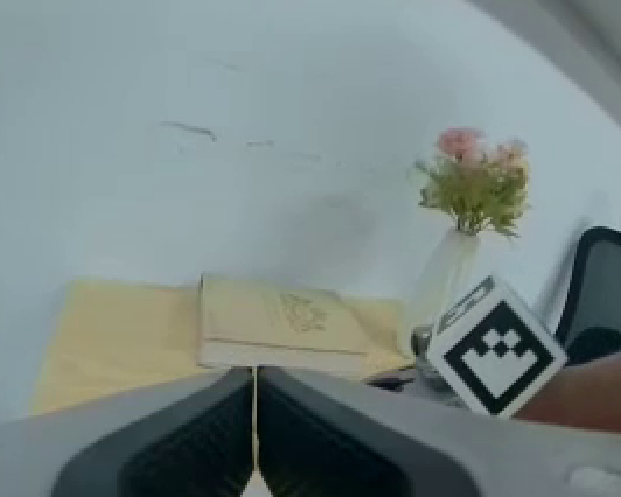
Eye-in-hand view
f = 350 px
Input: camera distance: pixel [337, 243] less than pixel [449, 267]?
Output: No
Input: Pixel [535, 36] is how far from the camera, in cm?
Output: 61.0 cm
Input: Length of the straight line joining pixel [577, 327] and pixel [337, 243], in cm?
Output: 83.3 cm
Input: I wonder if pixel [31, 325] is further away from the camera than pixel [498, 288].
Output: Yes
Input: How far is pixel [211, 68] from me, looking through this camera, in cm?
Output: 41.5 cm
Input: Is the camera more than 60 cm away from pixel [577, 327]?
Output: Yes
